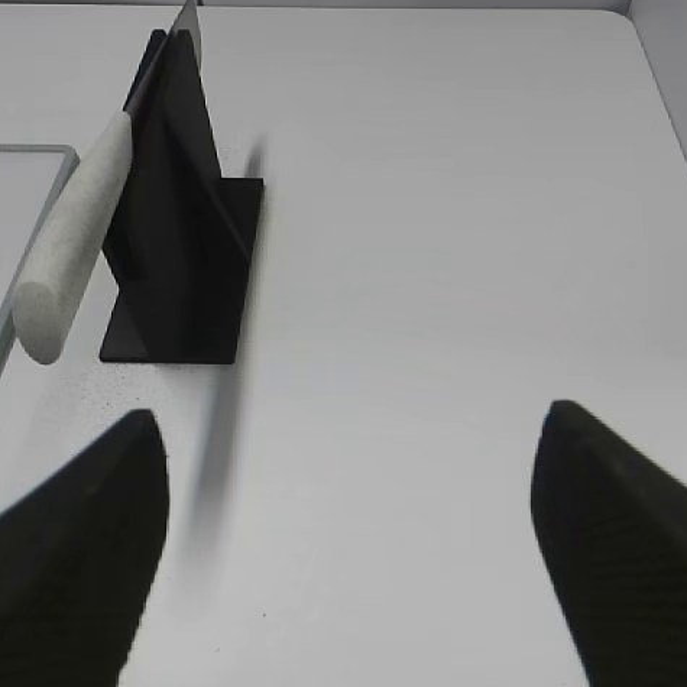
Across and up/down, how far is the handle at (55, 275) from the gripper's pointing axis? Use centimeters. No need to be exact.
left: 11, down: 2

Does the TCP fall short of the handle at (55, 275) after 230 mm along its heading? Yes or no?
No

